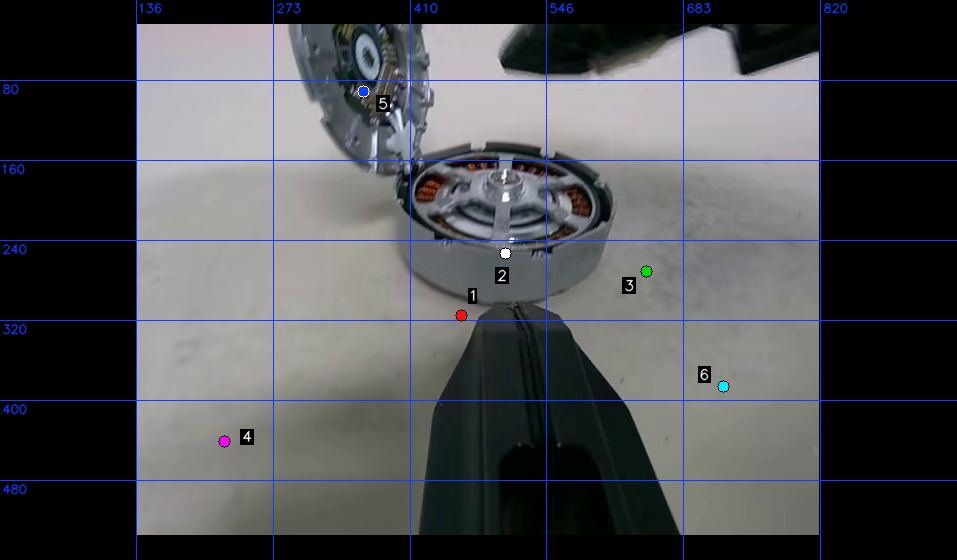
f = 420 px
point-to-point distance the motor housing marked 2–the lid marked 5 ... 87 millimeters
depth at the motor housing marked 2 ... 146 millimeters
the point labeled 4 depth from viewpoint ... 118 millimeters
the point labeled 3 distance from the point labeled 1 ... 85 millimeters
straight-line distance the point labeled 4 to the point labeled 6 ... 156 millimeters
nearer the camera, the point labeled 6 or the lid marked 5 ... the point labeled 6
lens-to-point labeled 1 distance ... 159 millimeters
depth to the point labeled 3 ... 182 millimeters
